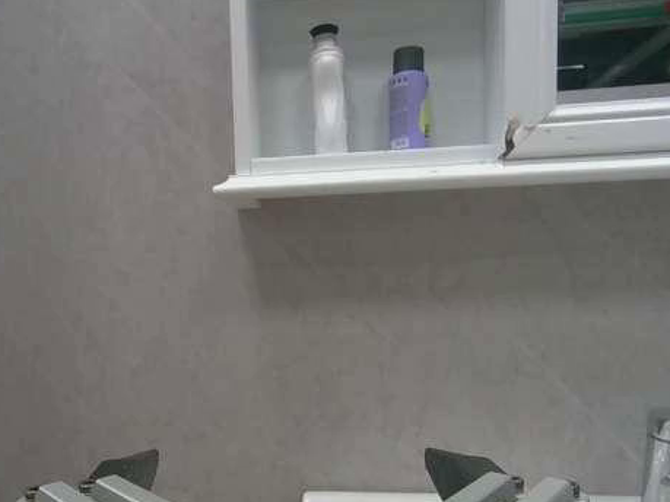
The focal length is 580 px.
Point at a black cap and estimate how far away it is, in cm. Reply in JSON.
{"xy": [409, 57], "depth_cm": 63.4}
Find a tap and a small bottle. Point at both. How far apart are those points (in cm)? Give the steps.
Tap: at (667, 485), depth ~ 60.5 cm
Small bottle: at (327, 59), depth ~ 62.9 cm
Gap in the image plane ~ 58.6 cm
Depth gap = 62.9 - 60.5 = 2.4 cm
Distance = sqrt(gap in the image plane**2 + depth gap**2) = sqrt(58.6**2 + 2.4**2) = 58.6 cm
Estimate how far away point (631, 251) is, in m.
0.662
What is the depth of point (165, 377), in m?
0.769
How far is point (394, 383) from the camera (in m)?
0.719
